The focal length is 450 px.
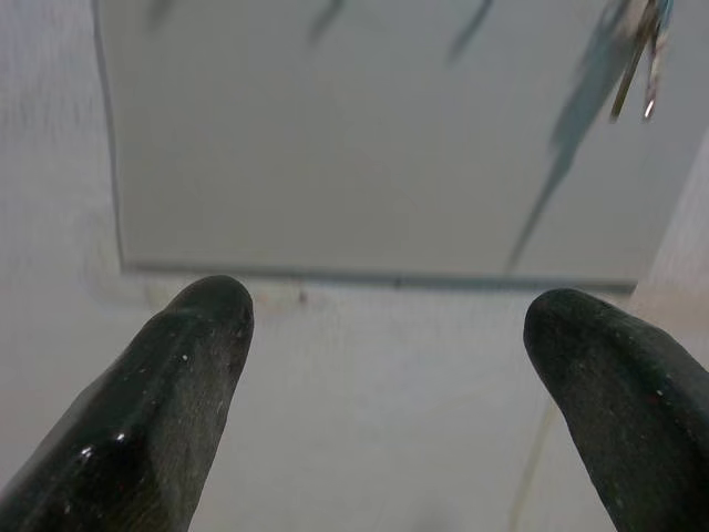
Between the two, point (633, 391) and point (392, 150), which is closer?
point (633, 391)

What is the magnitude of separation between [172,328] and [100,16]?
0.178 m

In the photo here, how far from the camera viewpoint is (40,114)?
20.0 centimetres

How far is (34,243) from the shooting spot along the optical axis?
0.737 feet

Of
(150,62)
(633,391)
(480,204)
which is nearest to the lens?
(633,391)

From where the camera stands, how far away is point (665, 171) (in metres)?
0.242

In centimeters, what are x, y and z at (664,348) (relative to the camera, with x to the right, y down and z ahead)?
(4.7, 1.3, 7.0)

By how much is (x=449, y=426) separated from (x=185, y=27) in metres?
0.277

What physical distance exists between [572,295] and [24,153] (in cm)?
23.6

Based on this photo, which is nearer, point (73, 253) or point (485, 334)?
point (73, 253)

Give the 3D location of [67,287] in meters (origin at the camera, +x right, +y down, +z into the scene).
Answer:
(-0.155, 0.013, 0.236)

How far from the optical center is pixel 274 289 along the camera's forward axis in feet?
0.819

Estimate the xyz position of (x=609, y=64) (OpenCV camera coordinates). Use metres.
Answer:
(0.118, -0.094, 0.215)

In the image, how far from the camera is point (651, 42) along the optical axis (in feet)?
0.695

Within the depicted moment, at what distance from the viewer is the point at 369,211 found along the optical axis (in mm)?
235

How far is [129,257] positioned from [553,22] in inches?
9.21

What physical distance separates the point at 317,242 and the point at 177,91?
96mm

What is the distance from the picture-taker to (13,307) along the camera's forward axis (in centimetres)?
23.8

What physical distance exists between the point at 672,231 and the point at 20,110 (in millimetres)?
340

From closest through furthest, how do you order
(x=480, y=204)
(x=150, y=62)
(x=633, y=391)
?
(x=633, y=391) → (x=150, y=62) → (x=480, y=204)

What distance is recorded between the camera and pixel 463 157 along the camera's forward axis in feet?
0.747

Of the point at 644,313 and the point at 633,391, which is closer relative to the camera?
the point at 633,391

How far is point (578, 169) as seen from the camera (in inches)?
9.31
